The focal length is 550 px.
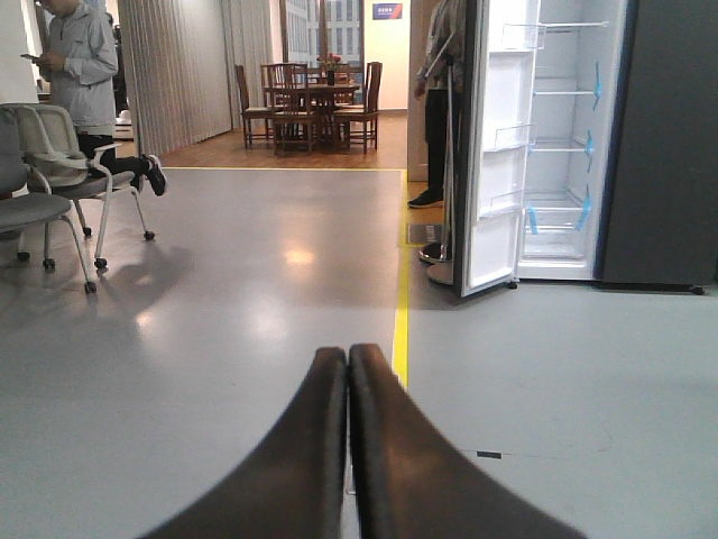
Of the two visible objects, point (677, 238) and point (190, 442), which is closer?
point (190, 442)

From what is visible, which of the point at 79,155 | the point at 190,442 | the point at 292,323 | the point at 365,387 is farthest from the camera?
the point at 79,155

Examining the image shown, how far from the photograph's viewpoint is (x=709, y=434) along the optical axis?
5.105 ft

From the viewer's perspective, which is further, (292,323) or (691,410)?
(292,323)

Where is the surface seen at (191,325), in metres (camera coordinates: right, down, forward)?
(-0.638, 0.332, 2.294)

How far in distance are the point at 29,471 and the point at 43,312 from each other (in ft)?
3.662

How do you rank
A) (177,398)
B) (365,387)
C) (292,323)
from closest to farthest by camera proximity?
(365,387)
(177,398)
(292,323)

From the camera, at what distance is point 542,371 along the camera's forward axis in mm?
1887

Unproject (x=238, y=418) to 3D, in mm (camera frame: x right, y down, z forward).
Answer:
(-322, 520, 1668)

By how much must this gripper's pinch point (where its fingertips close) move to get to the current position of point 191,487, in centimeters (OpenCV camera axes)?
(-38.7, 57.9, 127.8)

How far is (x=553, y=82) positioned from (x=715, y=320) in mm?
1327

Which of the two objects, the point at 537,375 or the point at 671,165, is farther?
the point at 671,165

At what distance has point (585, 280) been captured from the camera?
8.607 feet

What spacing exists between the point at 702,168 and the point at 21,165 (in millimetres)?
3094

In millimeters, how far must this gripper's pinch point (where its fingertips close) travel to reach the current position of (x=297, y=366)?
1877

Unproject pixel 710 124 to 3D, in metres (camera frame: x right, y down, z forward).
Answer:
(1.501, -0.497, 2.299)

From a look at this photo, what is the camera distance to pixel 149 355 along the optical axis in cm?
205.6

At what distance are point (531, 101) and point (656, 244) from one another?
865mm

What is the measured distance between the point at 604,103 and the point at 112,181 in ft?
8.227

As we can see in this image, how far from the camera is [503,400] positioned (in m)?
1.731

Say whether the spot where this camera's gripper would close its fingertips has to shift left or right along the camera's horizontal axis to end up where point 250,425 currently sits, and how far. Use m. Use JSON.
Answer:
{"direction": "left", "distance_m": 0.280}

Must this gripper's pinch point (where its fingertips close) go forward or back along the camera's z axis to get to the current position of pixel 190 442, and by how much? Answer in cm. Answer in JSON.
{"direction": "forward", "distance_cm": 144.6}

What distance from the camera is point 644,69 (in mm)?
2251

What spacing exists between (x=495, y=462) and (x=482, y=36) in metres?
1.455

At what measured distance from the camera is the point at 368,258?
3027 millimetres

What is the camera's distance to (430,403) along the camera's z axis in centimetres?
172.0

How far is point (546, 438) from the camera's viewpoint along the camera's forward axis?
1.557m
